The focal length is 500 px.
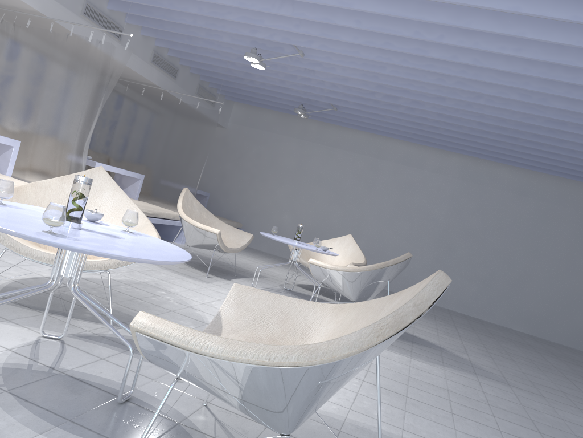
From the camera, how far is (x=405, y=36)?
4147 millimetres

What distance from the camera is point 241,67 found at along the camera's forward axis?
22.2ft

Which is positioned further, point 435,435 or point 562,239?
point 562,239

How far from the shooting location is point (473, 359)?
4.49m

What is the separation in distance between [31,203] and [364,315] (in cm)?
199

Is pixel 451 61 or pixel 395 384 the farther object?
pixel 451 61

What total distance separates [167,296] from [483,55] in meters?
3.26

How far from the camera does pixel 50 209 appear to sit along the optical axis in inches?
60.4

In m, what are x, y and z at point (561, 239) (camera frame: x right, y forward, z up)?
(4.26, 7.96, -0.33)

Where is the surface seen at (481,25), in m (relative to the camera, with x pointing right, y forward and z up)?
(1.38, 3.65, 1.40)

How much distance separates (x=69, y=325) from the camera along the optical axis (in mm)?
2386

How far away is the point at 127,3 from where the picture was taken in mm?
5645

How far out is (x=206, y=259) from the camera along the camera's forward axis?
596cm

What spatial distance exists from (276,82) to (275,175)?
2486 mm

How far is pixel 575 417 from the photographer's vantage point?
135 inches

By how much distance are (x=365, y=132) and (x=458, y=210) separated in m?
2.07

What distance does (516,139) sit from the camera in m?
6.50

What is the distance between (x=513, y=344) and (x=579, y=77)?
136 inches

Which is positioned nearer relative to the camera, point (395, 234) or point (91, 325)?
point (91, 325)

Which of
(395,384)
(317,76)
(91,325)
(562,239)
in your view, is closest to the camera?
(91,325)

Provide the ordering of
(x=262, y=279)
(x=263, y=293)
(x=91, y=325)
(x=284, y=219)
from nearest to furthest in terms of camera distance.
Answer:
(x=263, y=293) < (x=91, y=325) < (x=262, y=279) < (x=284, y=219)

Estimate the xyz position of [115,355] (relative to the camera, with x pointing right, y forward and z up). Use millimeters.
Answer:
(-759, 2181, -589)

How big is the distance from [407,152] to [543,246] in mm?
2638
